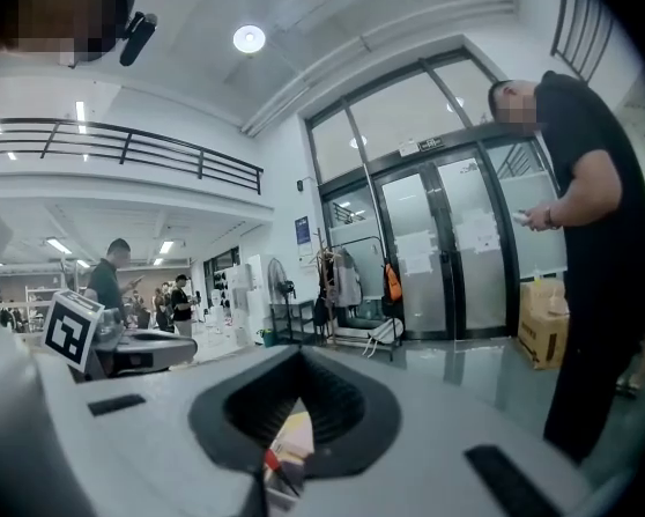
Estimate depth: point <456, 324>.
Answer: About 2.0 m
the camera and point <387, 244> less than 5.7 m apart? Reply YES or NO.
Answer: YES
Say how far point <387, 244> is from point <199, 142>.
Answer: About 3.7 m
